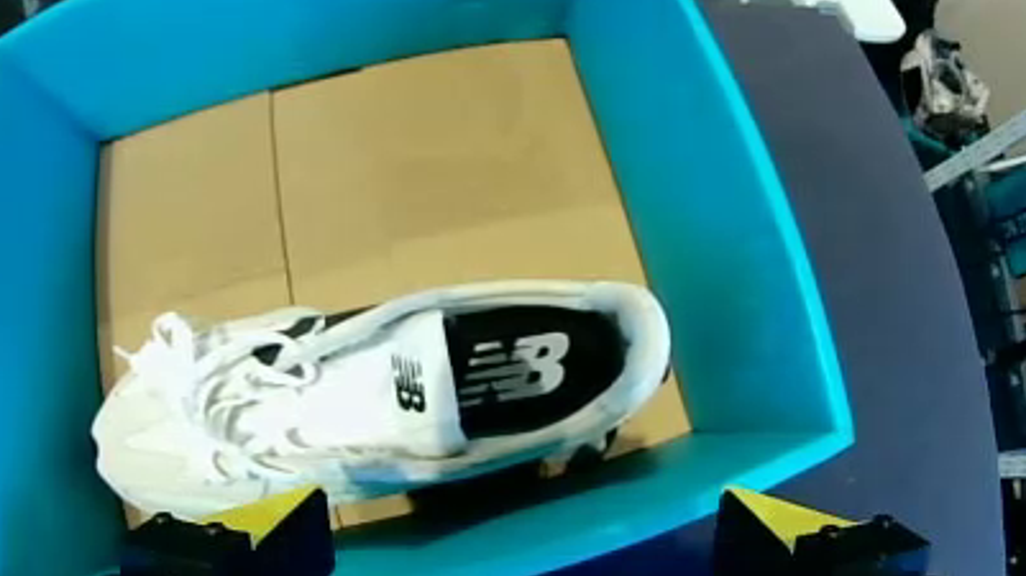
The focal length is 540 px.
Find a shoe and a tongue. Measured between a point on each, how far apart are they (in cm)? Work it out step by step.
Shoe: at (446, 385), depth ≈ 18.7 cm
Tongue: at (382, 398), depth ≈ 19.0 cm
Offset in the image plane ≈ 2.5 cm
Depth offset = 19.0 − 18.7 = 0.3 cm
Straight-line distance = √(offset in the image plane² + depth offset²) = √(2.5² + 0.3²) = 2.5 cm
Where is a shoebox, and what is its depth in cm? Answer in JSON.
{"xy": [367, 103], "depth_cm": 32.5}
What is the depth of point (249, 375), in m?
0.198
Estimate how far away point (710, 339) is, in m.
0.265
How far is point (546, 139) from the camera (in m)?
0.336
